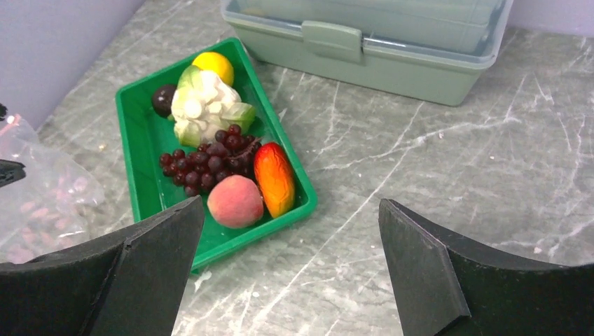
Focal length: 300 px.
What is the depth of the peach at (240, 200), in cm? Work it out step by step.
Actual span ≈ 7.2 cm
Edge pixels: (211, 215), (259, 191)
Span in pixels = √((259 - 211)² + (215 - 191)²) = 54 px
Depth = focal length × actual span / span in pixels = 300 × 7.2 / 54 = 40.0 cm
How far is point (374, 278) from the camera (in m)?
0.396
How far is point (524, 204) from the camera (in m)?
0.403
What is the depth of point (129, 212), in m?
0.506
